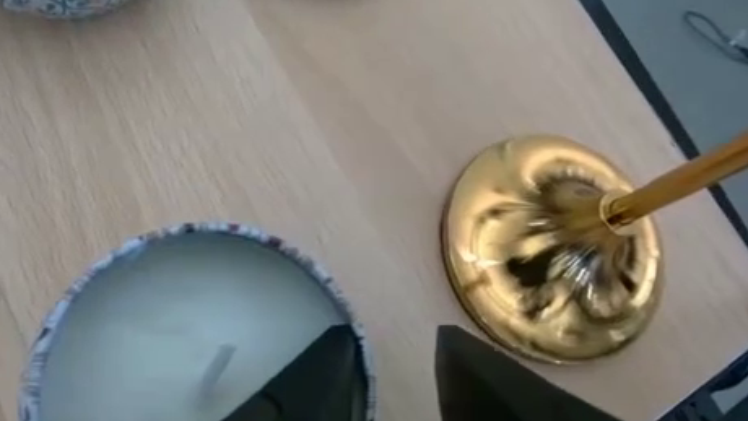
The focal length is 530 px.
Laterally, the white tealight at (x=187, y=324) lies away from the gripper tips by 0.038 m left.
